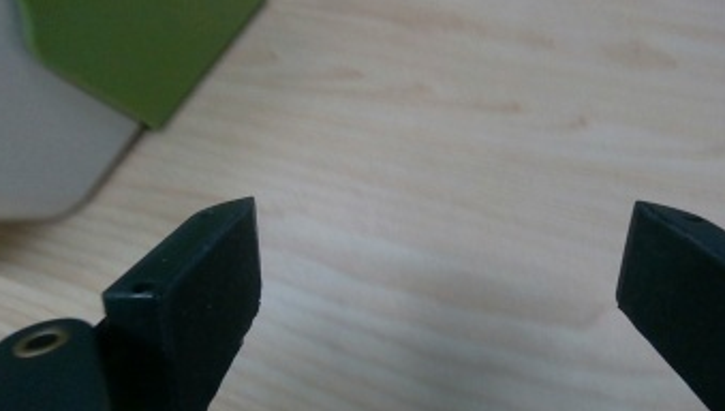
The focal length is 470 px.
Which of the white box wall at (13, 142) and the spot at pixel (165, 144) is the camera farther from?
The spot at pixel (165, 144).
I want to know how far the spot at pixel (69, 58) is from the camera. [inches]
6.9 in.
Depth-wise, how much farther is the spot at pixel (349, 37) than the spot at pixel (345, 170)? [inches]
2.3 in.
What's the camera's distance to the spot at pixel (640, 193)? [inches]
7.8 in.
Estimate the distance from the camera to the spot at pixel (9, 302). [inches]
7.3 in.
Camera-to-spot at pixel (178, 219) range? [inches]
7.9 in.
